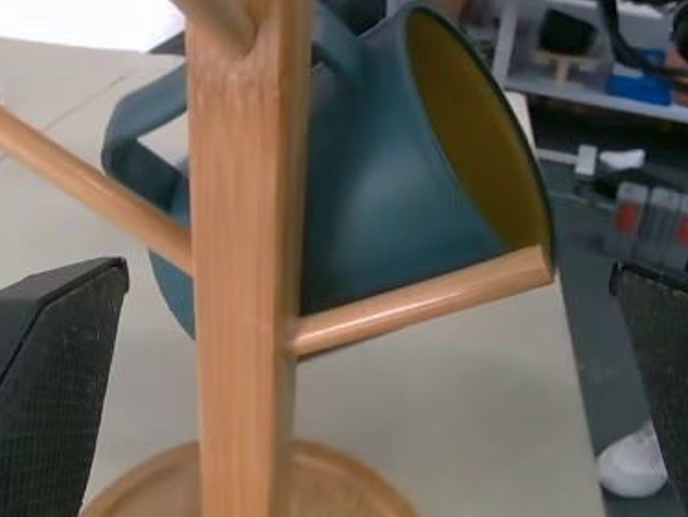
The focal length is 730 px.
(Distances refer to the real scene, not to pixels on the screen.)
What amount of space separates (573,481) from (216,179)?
22.0 centimetres

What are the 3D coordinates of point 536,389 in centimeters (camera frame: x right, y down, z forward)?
(9.0, 6.1, 34.8)

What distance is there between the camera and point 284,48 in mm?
133

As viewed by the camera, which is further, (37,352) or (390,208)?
(390,208)

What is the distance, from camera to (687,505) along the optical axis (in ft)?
0.29

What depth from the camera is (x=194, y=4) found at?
116 mm

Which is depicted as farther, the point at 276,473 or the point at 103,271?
the point at 276,473

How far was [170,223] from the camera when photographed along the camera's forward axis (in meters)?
0.17

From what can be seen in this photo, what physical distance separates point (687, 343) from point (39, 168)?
0.14 metres

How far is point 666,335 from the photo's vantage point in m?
0.09

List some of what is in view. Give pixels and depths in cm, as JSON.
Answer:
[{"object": "post", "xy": [251, 241], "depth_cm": 15.5}]

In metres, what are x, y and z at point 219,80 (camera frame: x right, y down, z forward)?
(-0.024, -0.034, 0.137)

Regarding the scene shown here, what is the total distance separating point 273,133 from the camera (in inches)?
5.56

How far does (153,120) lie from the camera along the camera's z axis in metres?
0.17

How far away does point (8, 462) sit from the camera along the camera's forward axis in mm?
66

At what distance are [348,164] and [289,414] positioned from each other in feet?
0.23

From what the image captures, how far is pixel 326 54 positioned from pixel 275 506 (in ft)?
0.39

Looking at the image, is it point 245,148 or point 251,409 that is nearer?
point 245,148
